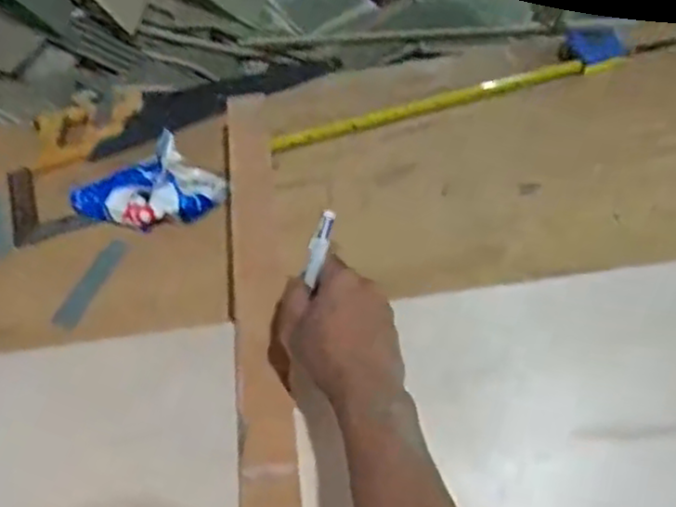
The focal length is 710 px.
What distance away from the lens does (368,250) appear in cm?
73.2

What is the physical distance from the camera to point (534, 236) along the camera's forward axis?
29.22 inches

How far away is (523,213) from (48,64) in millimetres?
1994

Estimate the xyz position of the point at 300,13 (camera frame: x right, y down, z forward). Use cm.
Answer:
(-12.6, -80.4, 239.4)

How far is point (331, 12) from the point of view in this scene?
2.415 metres

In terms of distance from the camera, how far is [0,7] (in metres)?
2.224

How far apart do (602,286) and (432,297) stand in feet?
0.498

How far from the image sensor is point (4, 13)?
88.16 inches

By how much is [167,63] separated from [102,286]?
6.148 feet

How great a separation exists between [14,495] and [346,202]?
42.2cm

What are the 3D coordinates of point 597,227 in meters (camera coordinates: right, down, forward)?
(0.269, -0.027, 0.740)

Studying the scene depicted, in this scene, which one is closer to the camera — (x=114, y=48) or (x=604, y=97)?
(x=604, y=97)

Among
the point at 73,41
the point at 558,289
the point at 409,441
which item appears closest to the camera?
the point at 409,441

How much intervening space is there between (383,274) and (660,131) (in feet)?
1.336

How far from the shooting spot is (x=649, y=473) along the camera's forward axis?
1.746 feet

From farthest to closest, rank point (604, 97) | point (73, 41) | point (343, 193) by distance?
point (73, 41) → point (604, 97) → point (343, 193)

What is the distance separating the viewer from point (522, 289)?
0.647 metres

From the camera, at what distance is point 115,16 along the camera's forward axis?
91.64 inches

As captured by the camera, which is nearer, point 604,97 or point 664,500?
point 664,500

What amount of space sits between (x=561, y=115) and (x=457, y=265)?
0.956 ft

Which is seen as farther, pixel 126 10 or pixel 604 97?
pixel 126 10

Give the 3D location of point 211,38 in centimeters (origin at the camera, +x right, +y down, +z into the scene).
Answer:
(-44.0, -74.7, 248.2)

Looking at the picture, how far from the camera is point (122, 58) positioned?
2.381 m
